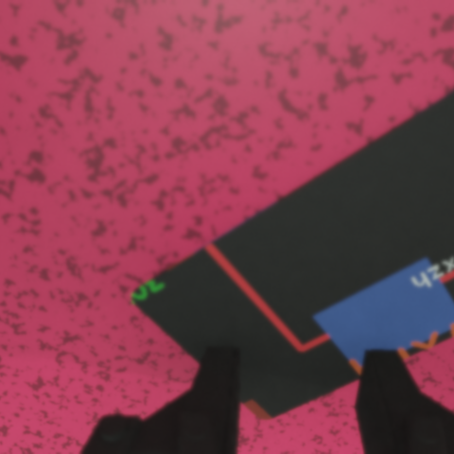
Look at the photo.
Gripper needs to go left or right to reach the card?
Right

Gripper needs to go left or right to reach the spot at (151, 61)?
Left

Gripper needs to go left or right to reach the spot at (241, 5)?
Left

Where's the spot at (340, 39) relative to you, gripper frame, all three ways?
4 mm to the right / 74 mm up / 6 mm forward

